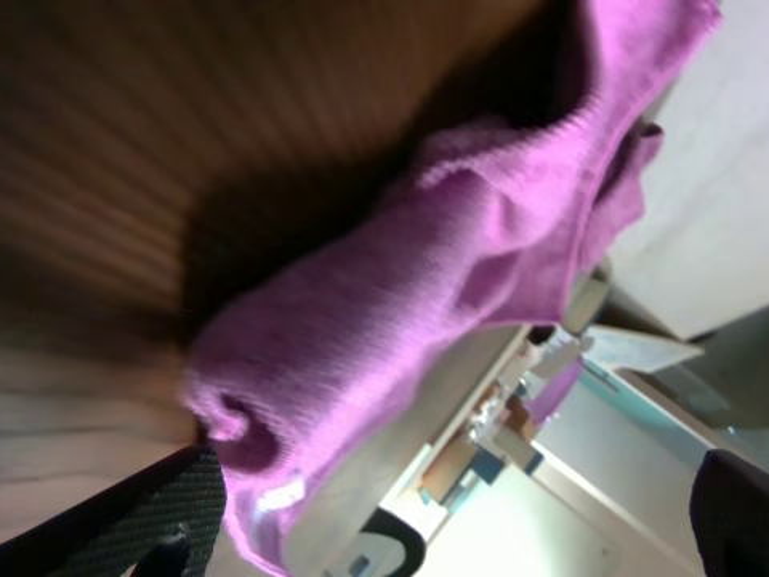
Let me know the depth of the cloth at pixel x=446, y=242. Measure in mm. 124
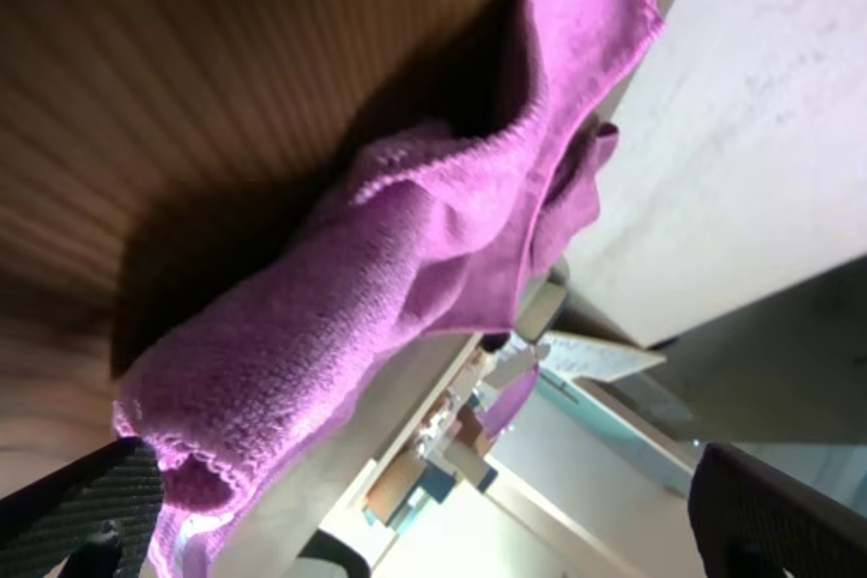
Let me know the depth of the cloth at pixel x=452, y=216. Measure in mm. 173
